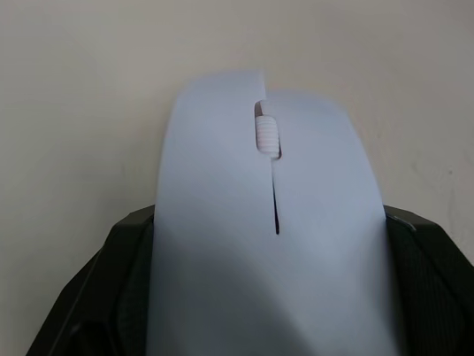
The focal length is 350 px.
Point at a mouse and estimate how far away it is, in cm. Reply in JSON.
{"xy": [271, 290], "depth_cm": 7.1}
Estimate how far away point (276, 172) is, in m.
0.085
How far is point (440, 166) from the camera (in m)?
0.118
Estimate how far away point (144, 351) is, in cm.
7.1
